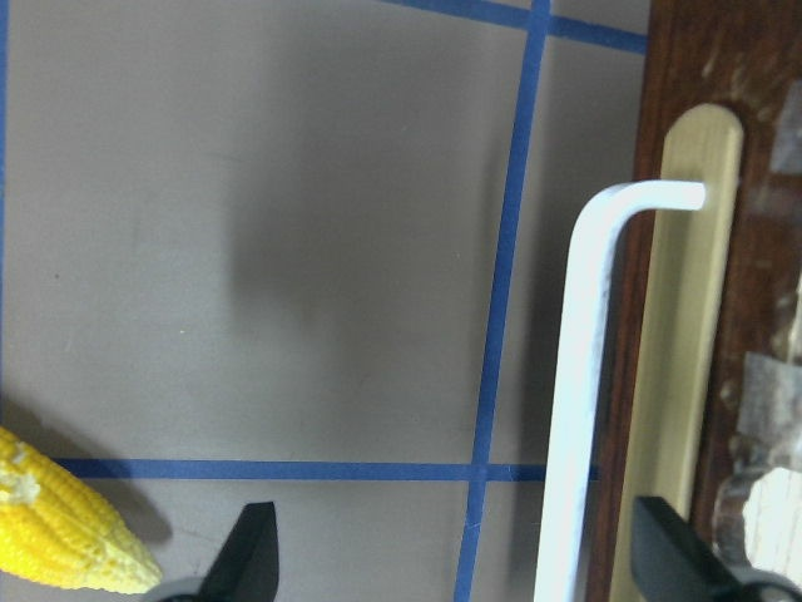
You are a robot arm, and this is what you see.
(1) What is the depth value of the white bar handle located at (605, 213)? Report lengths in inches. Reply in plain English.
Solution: Roughly 6.0 inches from the viewpoint.
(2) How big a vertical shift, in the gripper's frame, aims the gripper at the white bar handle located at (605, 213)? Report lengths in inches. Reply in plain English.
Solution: About 3.2 inches up.
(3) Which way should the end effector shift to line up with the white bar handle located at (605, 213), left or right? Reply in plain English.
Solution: That's right.
